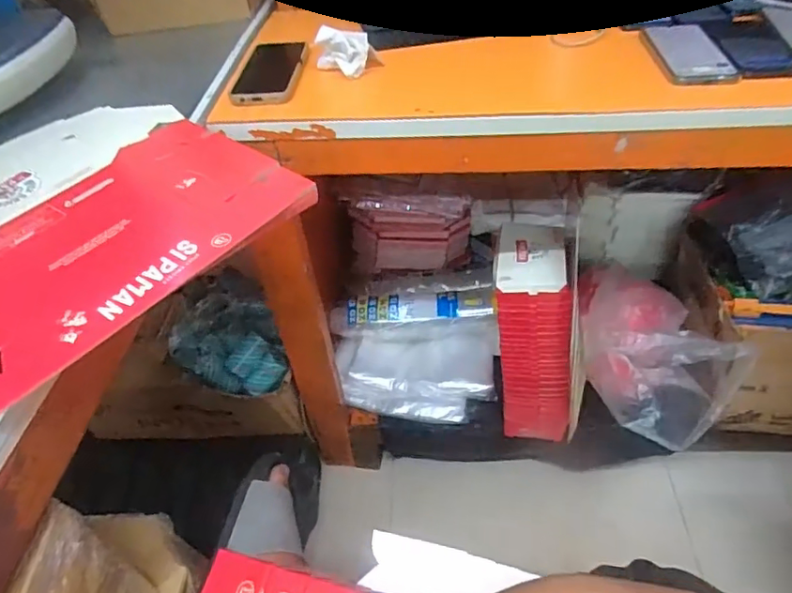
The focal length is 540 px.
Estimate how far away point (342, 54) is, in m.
0.699
